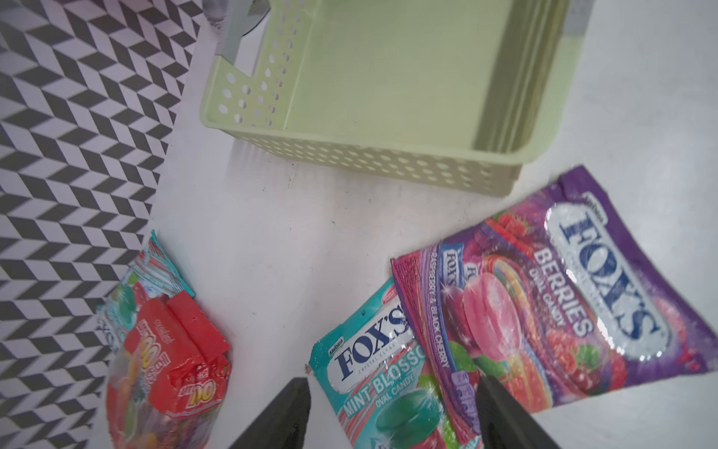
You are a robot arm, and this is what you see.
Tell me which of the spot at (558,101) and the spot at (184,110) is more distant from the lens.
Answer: The more distant is the spot at (184,110).
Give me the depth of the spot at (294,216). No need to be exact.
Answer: 287 mm or so.
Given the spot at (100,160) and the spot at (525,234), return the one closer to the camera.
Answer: The closer one is the spot at (525,234).
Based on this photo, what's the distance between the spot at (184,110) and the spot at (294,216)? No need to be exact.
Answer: roughly 322 mm
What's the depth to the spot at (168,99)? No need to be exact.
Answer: Its depth is about 419 mm.
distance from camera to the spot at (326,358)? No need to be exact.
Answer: About 246 mm from the camera.
